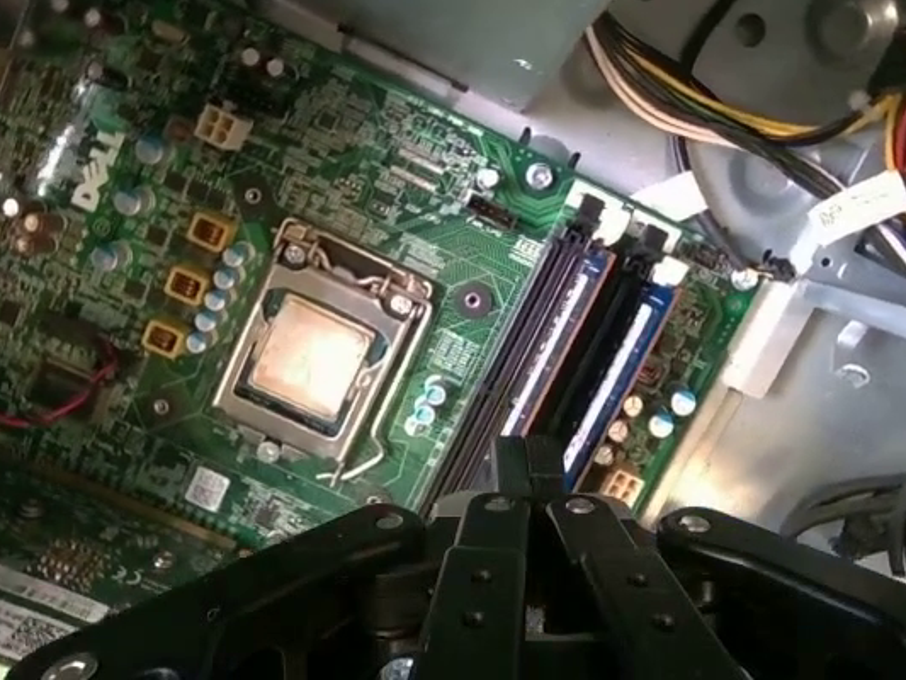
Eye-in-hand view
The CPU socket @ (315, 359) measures 5.1 cm across.
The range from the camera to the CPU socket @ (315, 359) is 20.9 cm.
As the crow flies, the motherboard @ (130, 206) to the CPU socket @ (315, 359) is 7.1 cm.
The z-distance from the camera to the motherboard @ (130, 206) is 19.7 cm.
